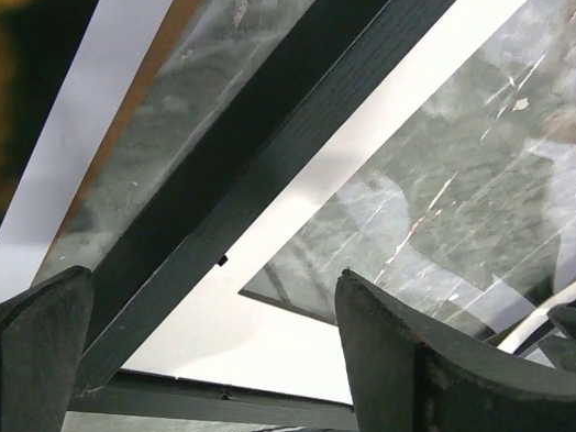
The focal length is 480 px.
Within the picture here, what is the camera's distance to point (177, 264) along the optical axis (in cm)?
15.3

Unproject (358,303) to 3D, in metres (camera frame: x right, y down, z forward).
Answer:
(0.018, 0.023, 0.124)

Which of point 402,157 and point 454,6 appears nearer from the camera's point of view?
point 454,6

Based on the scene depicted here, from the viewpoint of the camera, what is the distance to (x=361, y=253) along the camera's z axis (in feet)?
0.791

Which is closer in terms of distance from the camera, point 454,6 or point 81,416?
point 454,6

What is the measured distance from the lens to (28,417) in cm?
9.6

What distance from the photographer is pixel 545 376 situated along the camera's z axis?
0.244ft

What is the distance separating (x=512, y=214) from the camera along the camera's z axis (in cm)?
28.5

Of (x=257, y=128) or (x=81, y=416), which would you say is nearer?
(x=257, y=128)

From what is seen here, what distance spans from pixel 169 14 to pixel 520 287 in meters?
0.324

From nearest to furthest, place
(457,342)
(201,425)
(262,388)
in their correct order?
(457,342), (262,388), (201,425)

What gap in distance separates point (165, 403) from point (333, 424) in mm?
146

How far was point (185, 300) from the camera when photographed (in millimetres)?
170

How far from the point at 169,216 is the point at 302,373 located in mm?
137

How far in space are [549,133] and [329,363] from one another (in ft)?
0.523

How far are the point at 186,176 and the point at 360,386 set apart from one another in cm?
8.3

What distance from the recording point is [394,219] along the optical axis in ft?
0.772

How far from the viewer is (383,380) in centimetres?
10.6

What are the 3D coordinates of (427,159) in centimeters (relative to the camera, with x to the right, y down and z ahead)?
(6.0, -2.4, 21.7)

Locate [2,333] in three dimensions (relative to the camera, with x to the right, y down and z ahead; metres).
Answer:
(-0.055, 0.023, 0.085)

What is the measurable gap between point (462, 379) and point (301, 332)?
15.9 centimetres

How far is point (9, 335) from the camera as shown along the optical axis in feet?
0.287

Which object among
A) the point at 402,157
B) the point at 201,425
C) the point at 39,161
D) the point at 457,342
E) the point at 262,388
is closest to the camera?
the point at 457,342
